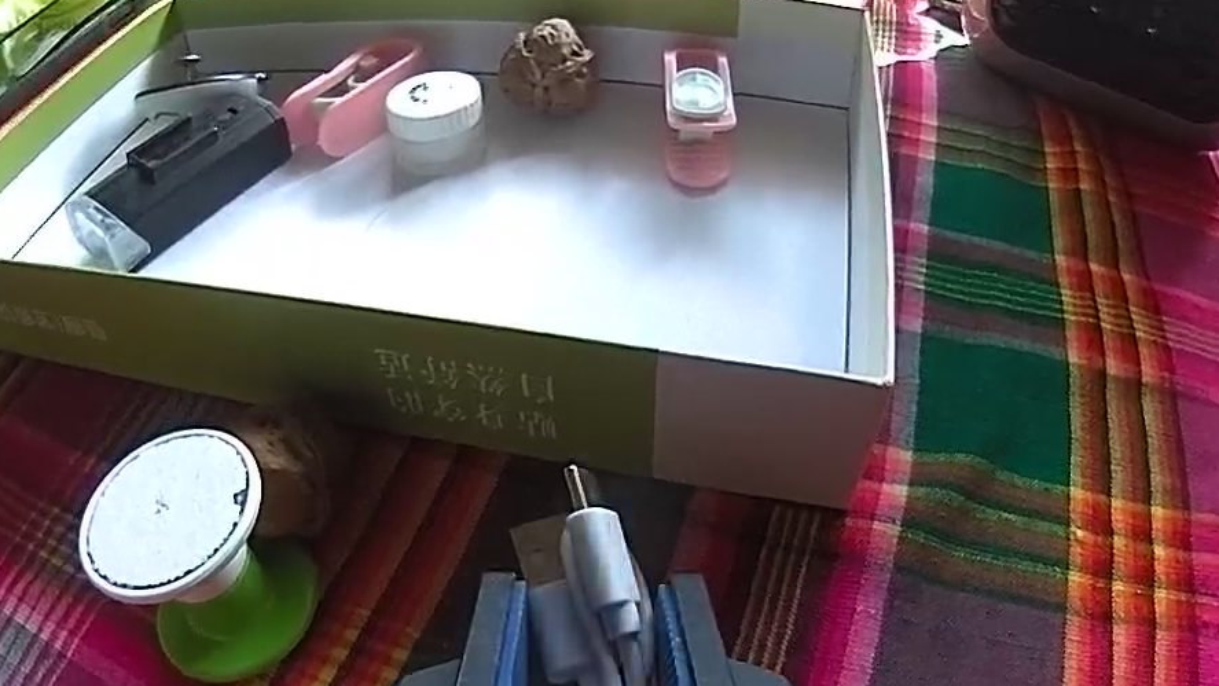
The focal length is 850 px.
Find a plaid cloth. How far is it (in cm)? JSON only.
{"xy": [1208, 429], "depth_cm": 15.9}
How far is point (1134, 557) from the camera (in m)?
0.141
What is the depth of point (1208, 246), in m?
0.202
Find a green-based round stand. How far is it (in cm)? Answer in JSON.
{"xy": [191, 546], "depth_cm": 11.7}
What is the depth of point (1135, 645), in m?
0.129
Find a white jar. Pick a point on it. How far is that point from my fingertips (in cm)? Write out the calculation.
Where the fingertips would meet: pixel (589, 620), depth ≈ 12.9 cm
White jar: pixel (434, 113), depth ≈ 21.4 cm
Ahead = object depth − fingertip depth = 21.4 − 12.9 = 8.5 cm
Right of the fingertips ≈ -4.0 cm
Down from the fingertips ≈ -10.9 cm
Straight-line distance = √(ahead² + right² + down²) = √(8.5² + (-4.0)² + (-10.9)²) = 14.4 cm
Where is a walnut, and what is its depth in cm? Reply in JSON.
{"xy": [549, 61], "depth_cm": 22.2}
